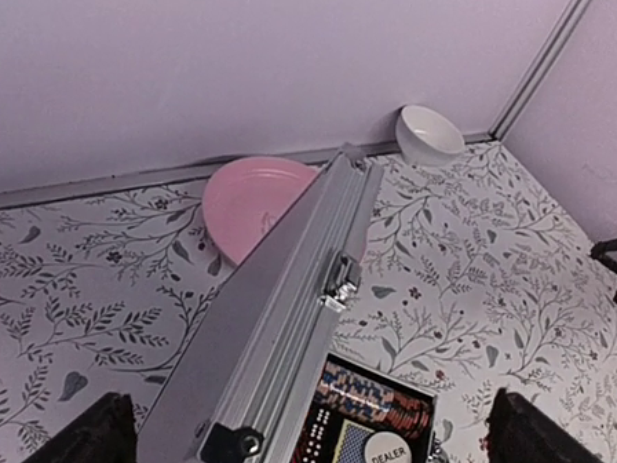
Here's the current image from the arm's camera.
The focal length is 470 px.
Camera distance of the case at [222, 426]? 14.1 cm
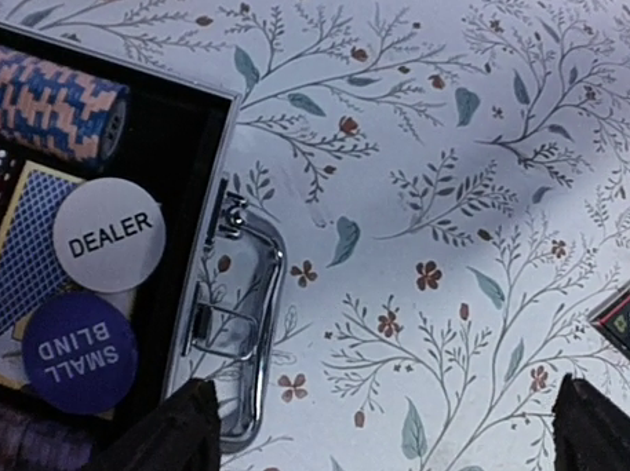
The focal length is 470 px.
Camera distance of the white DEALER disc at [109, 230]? 16.0 cm
